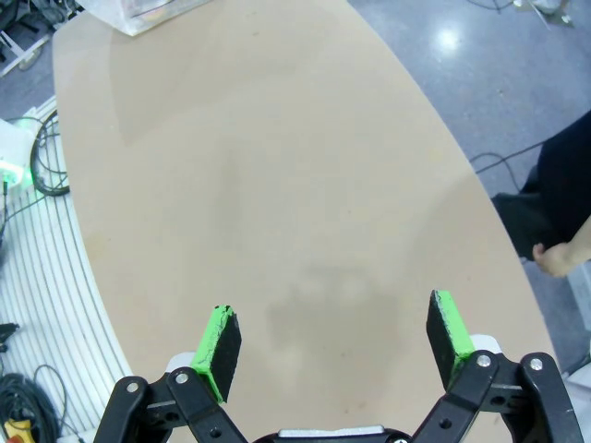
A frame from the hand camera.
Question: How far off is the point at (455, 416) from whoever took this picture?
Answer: 2.5 in

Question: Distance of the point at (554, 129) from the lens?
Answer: 52.7 in

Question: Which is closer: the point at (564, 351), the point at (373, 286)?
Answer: the point at (373, 286)

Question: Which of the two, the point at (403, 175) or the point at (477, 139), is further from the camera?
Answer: the point at (477, 139)

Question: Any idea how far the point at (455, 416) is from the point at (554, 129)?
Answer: 76.0 in

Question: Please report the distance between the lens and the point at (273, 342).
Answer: 16.9 in

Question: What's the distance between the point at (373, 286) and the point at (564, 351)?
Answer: 58.0 in

